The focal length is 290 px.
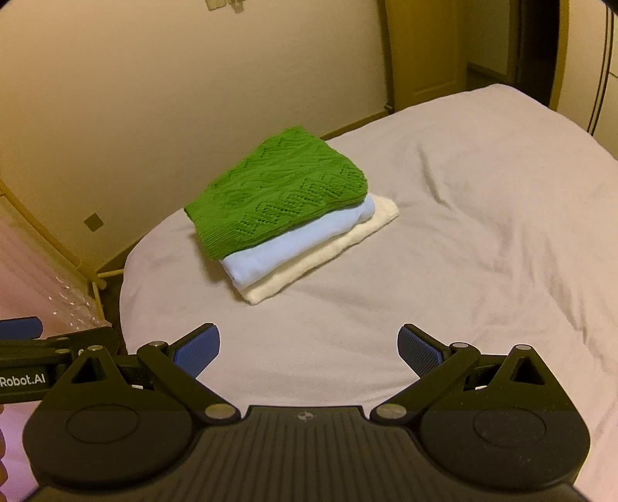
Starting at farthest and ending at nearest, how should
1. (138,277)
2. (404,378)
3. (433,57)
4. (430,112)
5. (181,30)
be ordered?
(433,57) > (181,30) > (430,112) > (138,277) > (404,378)

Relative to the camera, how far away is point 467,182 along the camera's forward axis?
0.513m

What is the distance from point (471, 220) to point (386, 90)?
1582 mm

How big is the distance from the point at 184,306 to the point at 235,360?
151mm

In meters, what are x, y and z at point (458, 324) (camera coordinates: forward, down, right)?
(0.386, 0.093, 0.226)

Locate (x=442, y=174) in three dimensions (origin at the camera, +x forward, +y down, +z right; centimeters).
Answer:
(54.5, -18.6, 28.5)

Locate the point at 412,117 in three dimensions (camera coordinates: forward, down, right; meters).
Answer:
(0.698, -0.404, 0.293)

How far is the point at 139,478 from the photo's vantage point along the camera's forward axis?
3.3 centimetres

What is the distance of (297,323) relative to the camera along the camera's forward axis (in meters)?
0.443

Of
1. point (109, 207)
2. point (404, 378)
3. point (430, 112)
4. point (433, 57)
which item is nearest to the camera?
point (404, 378)

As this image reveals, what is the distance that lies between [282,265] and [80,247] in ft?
4.653

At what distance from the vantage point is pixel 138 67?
876 millimetres

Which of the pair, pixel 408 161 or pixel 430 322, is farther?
pixel 408 161

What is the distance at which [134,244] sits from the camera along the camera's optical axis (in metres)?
1.420

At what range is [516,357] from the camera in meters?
0.070

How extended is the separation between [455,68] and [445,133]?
5.336 feet

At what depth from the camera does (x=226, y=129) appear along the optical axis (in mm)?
1326

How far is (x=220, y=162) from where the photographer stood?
1.441 metres

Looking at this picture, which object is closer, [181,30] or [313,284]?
[313,284]

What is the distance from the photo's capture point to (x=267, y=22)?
1010mm

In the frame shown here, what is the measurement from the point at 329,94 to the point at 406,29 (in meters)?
0.647

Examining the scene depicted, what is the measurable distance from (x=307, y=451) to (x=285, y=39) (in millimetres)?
1572

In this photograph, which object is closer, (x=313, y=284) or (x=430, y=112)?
(x=313, y=284)
